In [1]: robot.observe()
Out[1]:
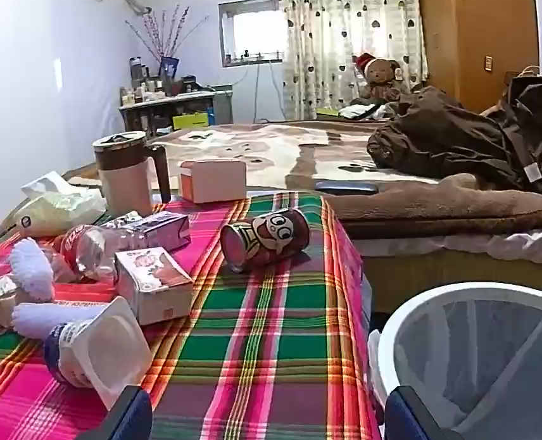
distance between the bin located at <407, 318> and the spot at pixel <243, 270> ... 16.6 cm
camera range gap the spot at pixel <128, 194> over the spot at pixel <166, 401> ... 34.4 cm
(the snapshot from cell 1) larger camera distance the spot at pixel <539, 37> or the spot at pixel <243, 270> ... The spot at pixel <539, 37>
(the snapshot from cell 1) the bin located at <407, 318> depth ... 29.9 cm
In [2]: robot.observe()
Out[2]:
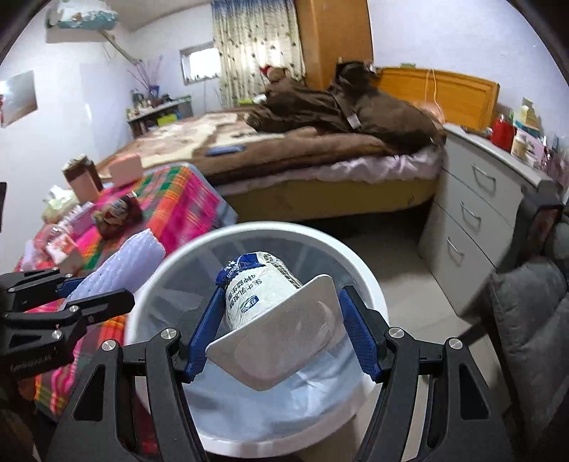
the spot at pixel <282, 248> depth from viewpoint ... 26.1 cm
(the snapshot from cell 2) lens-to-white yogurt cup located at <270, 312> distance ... 8.2 cm
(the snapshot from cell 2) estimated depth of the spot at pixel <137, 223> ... 29.9 cm
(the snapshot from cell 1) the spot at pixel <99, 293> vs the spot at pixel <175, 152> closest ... The spot at pixel <99, 293>
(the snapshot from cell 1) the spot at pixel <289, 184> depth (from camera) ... 92.3 cm
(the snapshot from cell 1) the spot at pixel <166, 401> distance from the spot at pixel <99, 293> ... 15.5 cm
